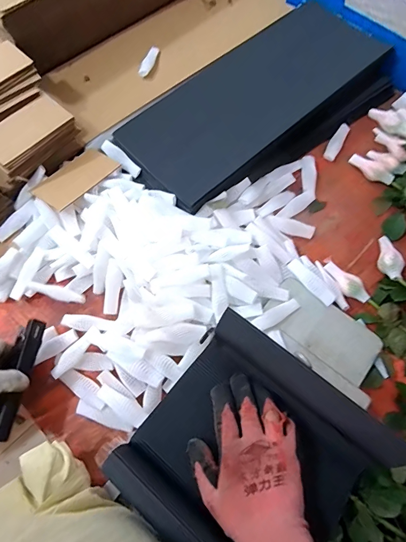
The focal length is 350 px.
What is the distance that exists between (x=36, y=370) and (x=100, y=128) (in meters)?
0.455

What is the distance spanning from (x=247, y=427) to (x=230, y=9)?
90.9cm

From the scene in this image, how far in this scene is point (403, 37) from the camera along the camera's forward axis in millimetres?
717

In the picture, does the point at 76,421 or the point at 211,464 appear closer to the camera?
the point at 211,464

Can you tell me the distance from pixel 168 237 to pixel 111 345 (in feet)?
0.597

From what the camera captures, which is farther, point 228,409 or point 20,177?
point 20,177

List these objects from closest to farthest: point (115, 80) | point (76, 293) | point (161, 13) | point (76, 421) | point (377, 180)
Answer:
point (76, 421) < point (76, 293) < point (377, 180) < point (115, 80) < point (161, 13)

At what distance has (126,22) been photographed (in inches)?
31.05

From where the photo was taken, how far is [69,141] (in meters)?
0.623

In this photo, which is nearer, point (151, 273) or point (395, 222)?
point (151, 273)

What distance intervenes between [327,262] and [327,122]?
288 mm

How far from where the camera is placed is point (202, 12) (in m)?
0.816

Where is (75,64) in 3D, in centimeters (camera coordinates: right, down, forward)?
(-27.6, -44.8, 75.8)

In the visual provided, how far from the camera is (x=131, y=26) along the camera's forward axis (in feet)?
2.619

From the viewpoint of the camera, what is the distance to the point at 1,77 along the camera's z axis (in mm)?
586

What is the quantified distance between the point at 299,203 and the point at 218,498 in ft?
1.596

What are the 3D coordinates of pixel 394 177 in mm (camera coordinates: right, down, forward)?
(355, -174, 647)

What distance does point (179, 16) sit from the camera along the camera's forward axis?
0.810 meters

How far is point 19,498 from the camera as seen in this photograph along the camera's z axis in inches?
14.84

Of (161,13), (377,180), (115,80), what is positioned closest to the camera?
(377,180)

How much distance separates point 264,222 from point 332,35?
0.462 metres

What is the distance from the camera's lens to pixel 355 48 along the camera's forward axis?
2.333 ft

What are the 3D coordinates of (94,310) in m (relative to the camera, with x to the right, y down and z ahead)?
(-0.176, 0.064, 0.567)
